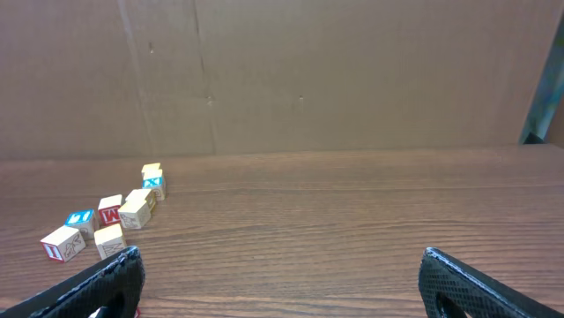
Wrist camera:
### How far is the fingertip position from the picture-faced block at column 81, row 220 in cm?
Approx. 40.3 cm

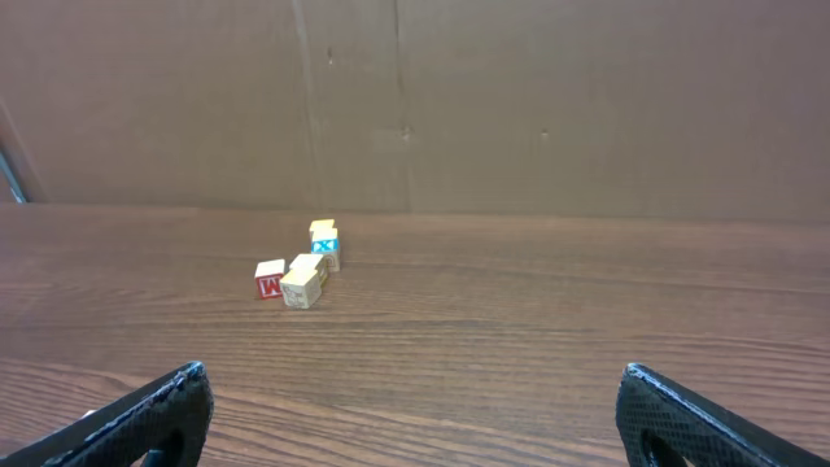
### How far is the fingertip position from the red-lettered block in cm?
Approx. 39.1 cm

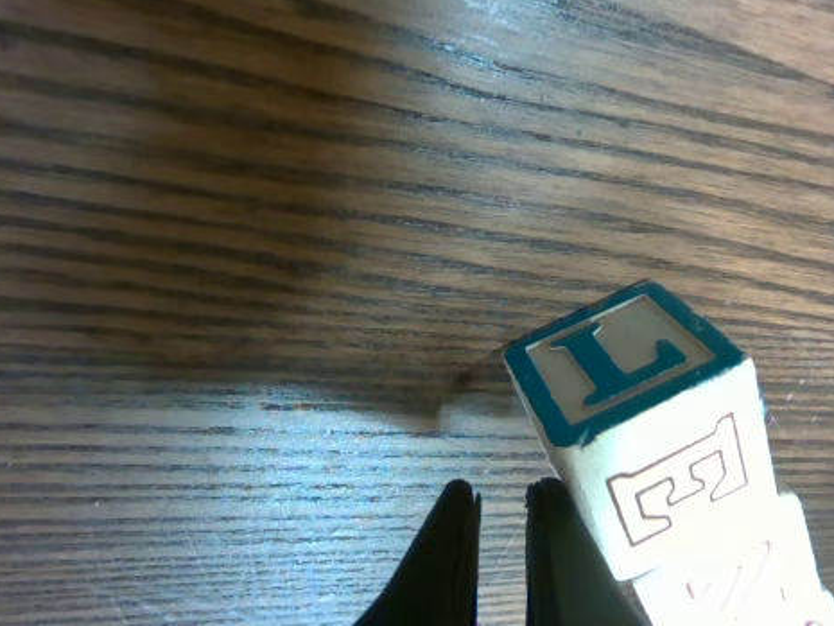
### How far is the fingertip position from the blue-bordered block at column 634, row 381 in cm?
Approx. 3.3 cm

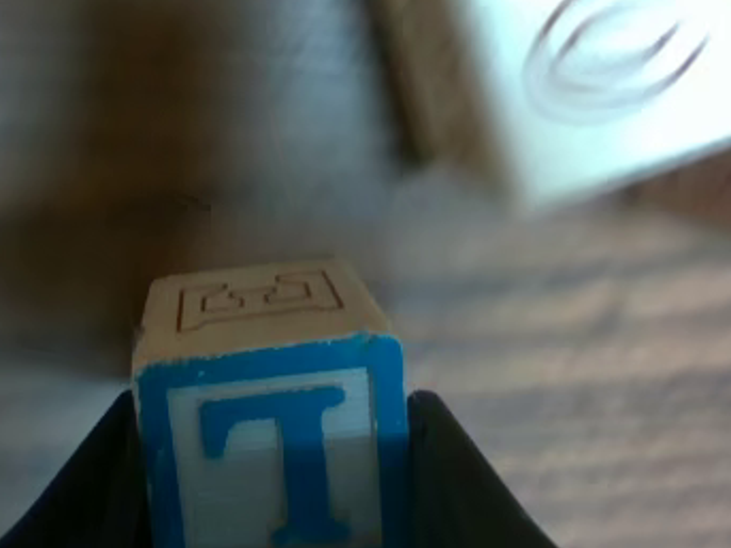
### How far is the fingertip position from the block at column 269, row 355 in cm?
Approx. 2.6 cm

